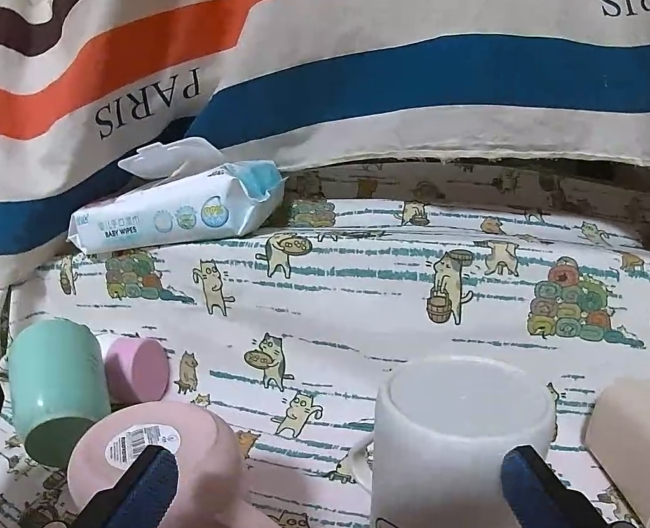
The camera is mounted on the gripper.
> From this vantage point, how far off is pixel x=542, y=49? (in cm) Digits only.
25.8
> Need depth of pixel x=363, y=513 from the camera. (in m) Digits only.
0.203
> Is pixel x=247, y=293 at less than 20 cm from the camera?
no
